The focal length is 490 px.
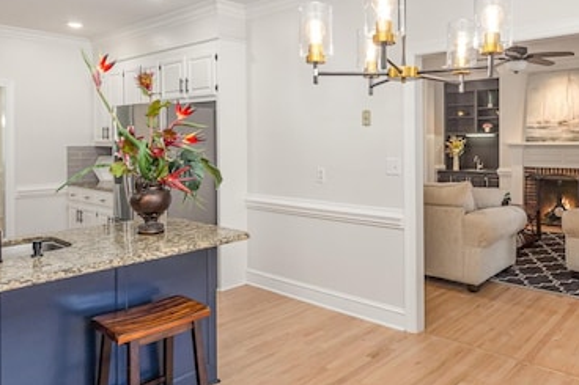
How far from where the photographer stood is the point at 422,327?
3.53 m

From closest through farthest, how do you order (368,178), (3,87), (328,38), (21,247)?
(328,38) → (21,247) → (368,178) → (3,87)

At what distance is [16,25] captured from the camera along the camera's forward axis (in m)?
5.53

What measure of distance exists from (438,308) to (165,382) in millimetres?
2229

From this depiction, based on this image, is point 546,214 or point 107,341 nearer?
point 107,341

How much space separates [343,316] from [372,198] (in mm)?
964

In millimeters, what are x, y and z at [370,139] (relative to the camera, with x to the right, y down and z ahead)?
(636, -415, 3681)

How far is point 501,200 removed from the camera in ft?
16.3

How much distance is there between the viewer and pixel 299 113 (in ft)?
13.8

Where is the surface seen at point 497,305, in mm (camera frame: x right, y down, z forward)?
(1722, 927, 3913)

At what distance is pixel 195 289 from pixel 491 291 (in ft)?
9.03

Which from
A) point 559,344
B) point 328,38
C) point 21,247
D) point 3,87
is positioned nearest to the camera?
point 328,38

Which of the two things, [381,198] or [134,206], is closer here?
[134,206]

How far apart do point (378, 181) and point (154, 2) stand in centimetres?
262

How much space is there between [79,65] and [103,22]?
1058 mm

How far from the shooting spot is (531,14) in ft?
8.72

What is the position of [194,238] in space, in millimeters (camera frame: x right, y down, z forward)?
(-460, 220, 2546)

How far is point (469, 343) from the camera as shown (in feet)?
10.7

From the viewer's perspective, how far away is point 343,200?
393 cm

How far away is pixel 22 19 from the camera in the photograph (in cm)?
523

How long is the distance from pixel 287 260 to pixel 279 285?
255 mm

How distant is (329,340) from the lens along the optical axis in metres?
3.48

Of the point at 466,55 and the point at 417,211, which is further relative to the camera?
the point at 417,211
